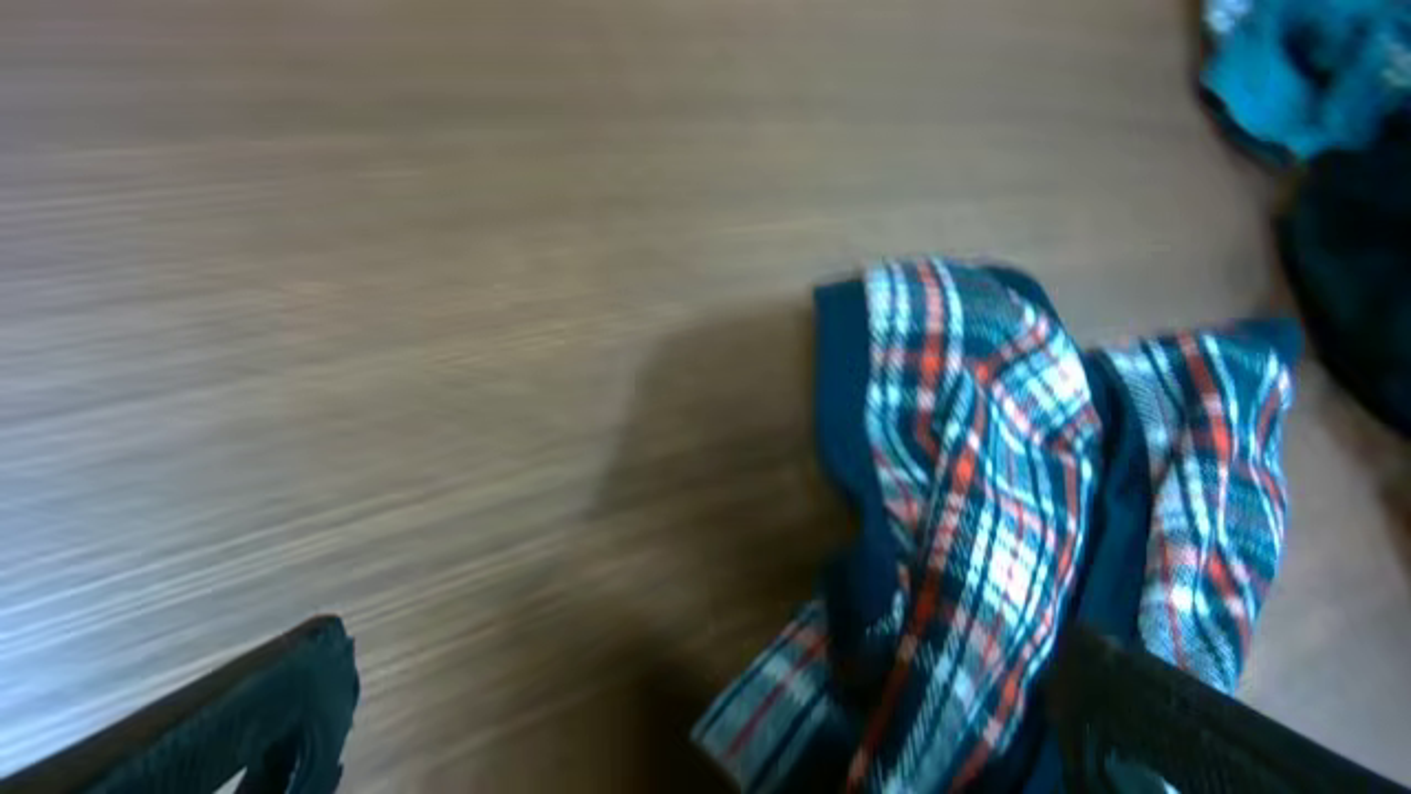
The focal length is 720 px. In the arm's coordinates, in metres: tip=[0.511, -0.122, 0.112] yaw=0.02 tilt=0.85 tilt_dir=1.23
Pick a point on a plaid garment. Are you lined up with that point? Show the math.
Plaid garment: at (905, 698)
Going straight down, the gripper lands at: (539, 642)
Gap right in the image ≈ 0.074 m
Gap up in the image ≈ -0.011 m
Image right, in the arm's axes = (cos(yaw), sin(yaw)) = (cos(0.02), sin(0.02)) = (1.000, 0.020)
Image up, in the arm's axes = (-sin(yaw), cos(yaw)) = (-0.020, 1.000)
Move = gap right * image right + gap up * image up = 0.074 * (1.000, 0.020) + (-0.011) * (-0.020, 1.000) = (0.074, -0.010) m
New position = tip + move = (0.511, -0.122) + (0.074, -0.010) = (0.585, -0.132) m
Length of the move = sqrt(0.074^2 + (-0.010)^2) = 0.075 m
Lined up (within 0.02 m)? 0.075 >= 0.02, so no
